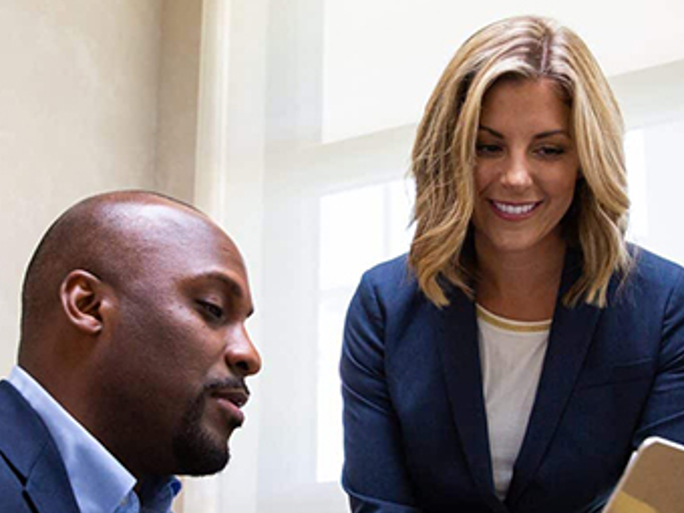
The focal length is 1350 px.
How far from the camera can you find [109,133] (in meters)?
3.44

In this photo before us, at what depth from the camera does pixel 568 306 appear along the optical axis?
5.46 feet

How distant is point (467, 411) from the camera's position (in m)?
1.65

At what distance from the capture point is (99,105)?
3.43m

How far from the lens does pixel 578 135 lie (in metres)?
1.69

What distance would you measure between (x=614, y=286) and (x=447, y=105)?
314 millimetres

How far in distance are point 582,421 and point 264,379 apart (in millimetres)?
1851

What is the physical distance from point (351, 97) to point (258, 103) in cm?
26

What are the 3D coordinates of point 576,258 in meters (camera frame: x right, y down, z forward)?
(0.30, 0.00, 1.73)

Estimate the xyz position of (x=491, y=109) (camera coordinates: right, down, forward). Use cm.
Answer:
(19, -18, 172)

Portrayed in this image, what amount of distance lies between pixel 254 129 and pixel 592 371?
2079mm

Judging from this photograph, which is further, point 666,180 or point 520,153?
point 666,180

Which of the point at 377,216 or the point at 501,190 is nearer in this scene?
the point at 501,190

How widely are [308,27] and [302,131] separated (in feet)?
0.96

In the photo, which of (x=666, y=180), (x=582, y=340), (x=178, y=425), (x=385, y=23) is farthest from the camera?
(x=385, y=23)

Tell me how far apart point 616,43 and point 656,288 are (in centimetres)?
152

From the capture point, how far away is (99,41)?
11.4 ft

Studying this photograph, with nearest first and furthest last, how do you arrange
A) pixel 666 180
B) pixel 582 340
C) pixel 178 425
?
1. pixel 178 425
2. pixel 582 340
3. pixel 666 180

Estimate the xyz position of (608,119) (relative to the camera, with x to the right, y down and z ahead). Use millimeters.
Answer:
(340, -173, 1743)

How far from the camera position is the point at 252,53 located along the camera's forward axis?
3.64m

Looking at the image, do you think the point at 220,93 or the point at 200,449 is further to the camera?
the point at 220,93

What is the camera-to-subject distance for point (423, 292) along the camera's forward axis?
1743 mm

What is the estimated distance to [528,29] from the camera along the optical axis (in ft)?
5.79
